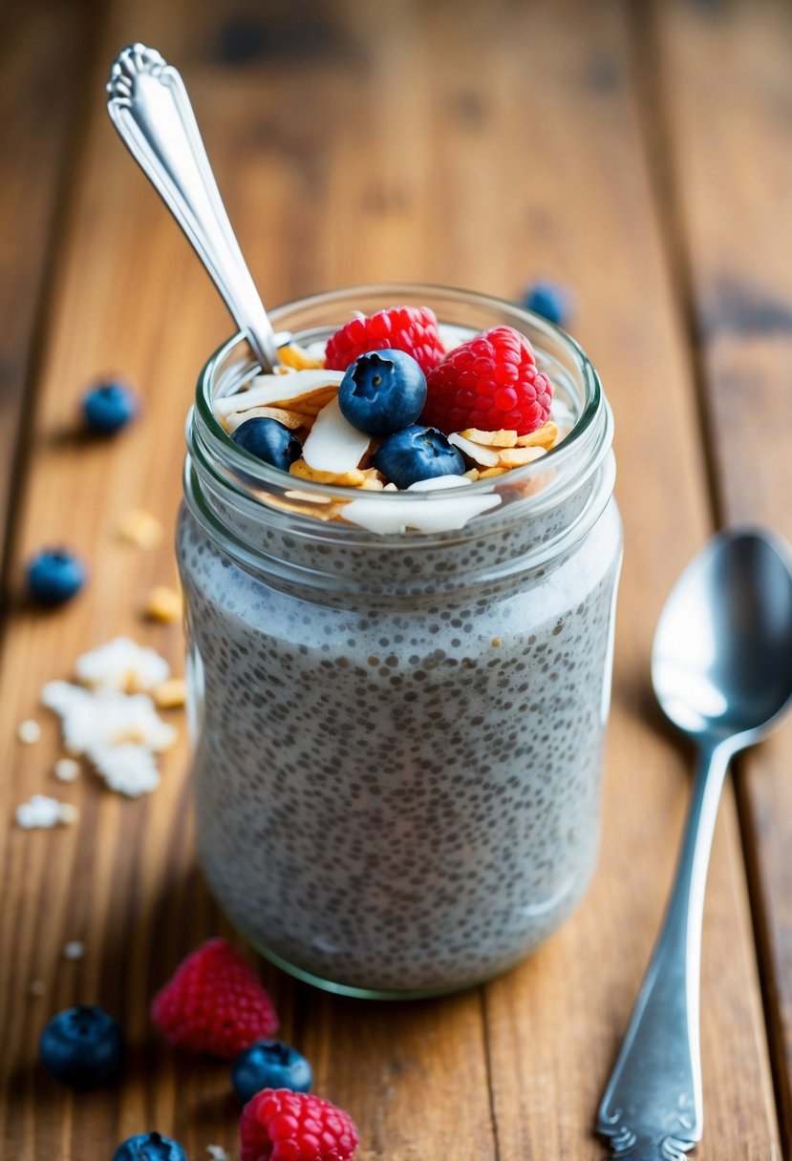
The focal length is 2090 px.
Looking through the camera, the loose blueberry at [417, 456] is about 36.5 centimetres away.
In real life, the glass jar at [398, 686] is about 13.1 centimetres long.
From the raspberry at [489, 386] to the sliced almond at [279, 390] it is 4.1 centimetres.
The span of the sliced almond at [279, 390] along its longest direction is 2.5 centimetres.
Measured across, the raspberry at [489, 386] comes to 2.2 centimetres.
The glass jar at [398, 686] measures 7.8 centimetres across.
